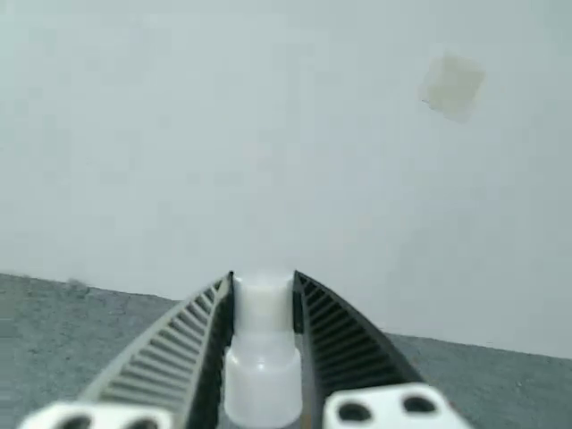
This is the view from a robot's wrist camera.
Input: The point at (55,207): more than 0.8 m from the lens or not?
A: No B: Yes
Output: A
Input: Find the distance between the point at (213,263) and the camera.
A: 0.589 m B: 1.207 m C: 0.287 m
Output: A
Input: I'm trying to figure out if the point at (151,384) or the point at (110,204) is closer to the camera. Which?
A: the point at (151,384) B: the point at (110,204)
Output: A
Input: Give the 3D distance separating the point at (151,384) and the point at (199,189).
A: 0.480 m B: 0.992 m
Output: A
Input: depth from camera for the point at (324,160)
A: 0.540 m B: 0.132 m C: 0.065 m D: 0.267 m
Output: A
Input: How far does the camera sit from the point at (93,281)?
A: 1.135 m B: 0.593 m
Output: B
